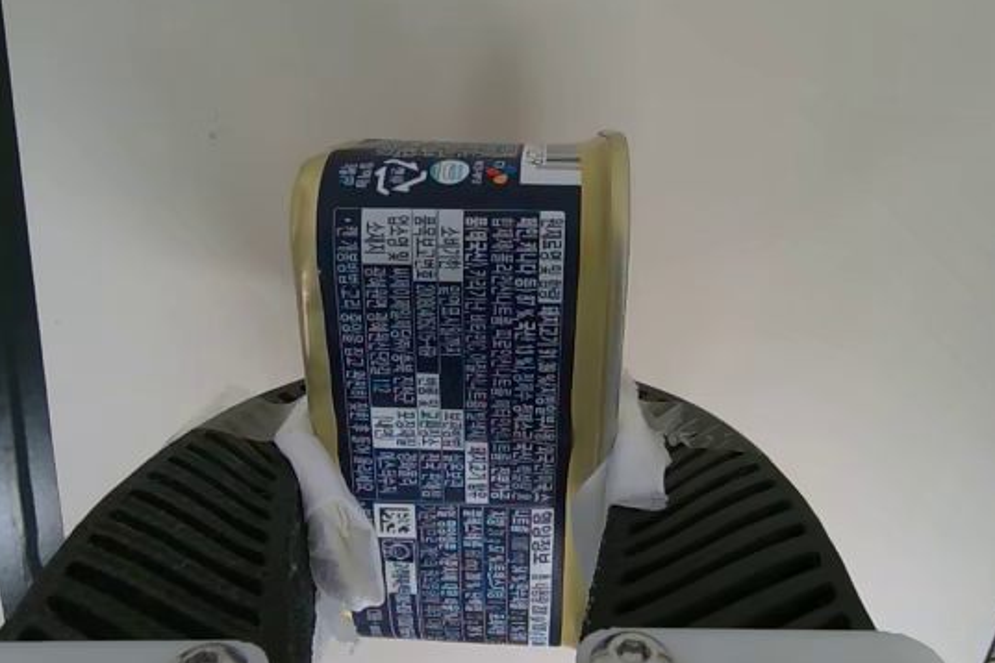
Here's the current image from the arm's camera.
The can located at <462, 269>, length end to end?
0.076 m
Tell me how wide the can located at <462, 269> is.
0.044 m
